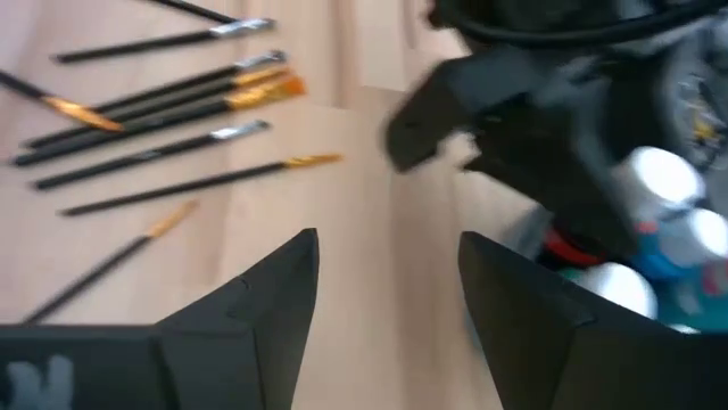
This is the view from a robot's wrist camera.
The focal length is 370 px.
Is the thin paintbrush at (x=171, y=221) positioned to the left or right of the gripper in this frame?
left

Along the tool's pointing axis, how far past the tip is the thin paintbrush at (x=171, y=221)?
10.7 centimeters

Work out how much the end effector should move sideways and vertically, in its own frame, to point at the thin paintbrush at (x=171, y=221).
left 12.5 centimeters, down 3.0 centimeters

